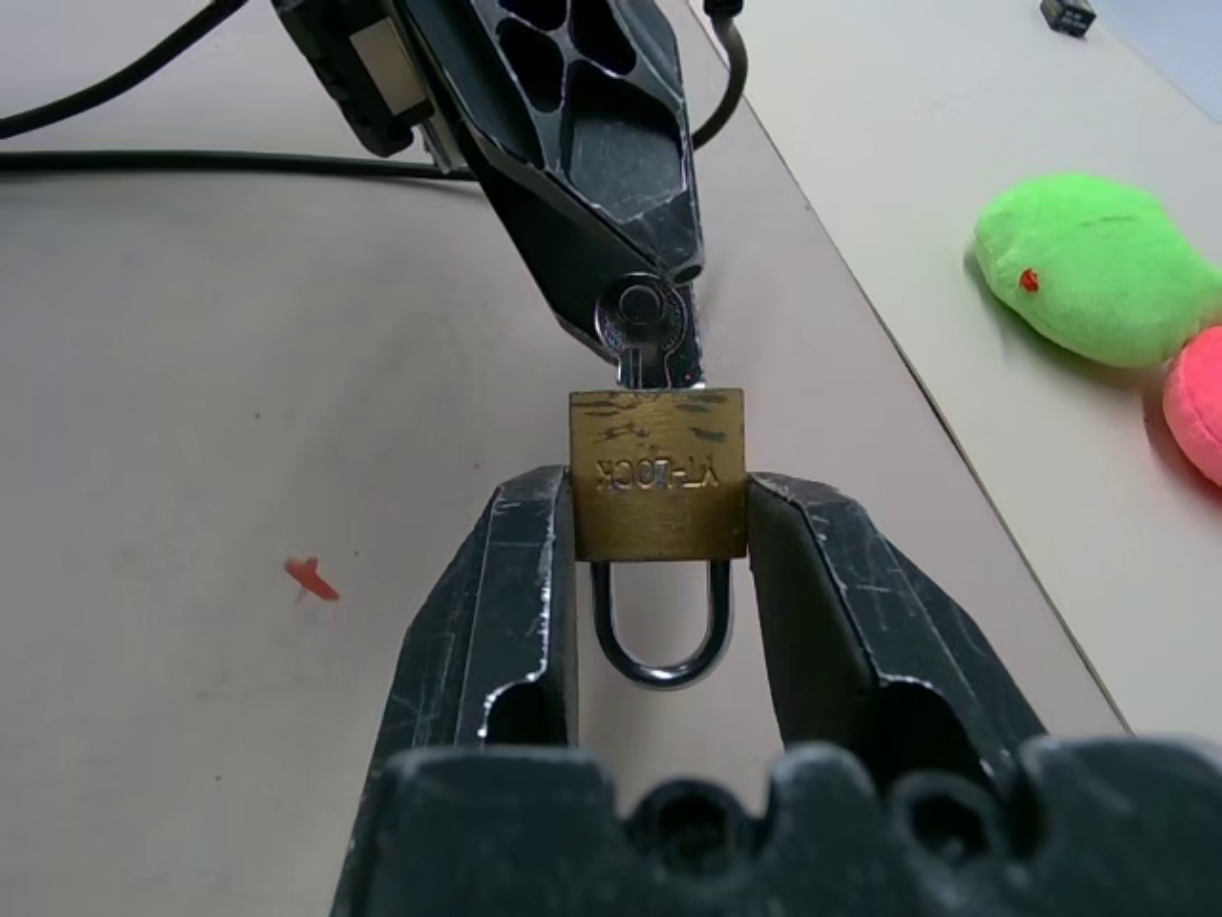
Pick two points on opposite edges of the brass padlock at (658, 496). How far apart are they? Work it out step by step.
Actual size ≈ 2.5 cm
Opposite edges: (656, 389), (660, 561)
Size in the image = √((660 - 656)² + (561 - 389)²) = 172 px
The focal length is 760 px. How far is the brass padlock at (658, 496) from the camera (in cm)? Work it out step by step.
Depth = focal length · actual size / size in the image = 760 · 2.5 / 172 = 11.0 cm
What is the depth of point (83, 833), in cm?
14.5
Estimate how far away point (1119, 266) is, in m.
0.26
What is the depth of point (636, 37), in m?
0.11
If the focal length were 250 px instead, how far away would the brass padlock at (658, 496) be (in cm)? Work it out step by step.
Depth = focal length · actual size / size in the image = 250 · 2.5 / 172 = 3.6 cm
